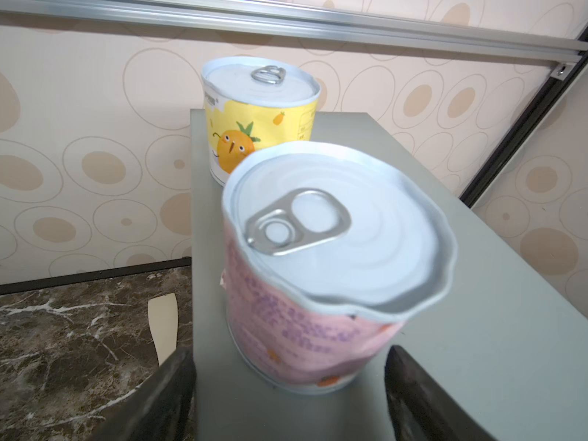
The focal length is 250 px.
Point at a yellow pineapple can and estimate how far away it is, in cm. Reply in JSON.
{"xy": [259, 114], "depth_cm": 13.6}
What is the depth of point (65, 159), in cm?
37.2
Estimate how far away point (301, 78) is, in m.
0.174
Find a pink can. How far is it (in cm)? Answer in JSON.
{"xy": [319, 267], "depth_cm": 6.4}
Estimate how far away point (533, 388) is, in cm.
11.1
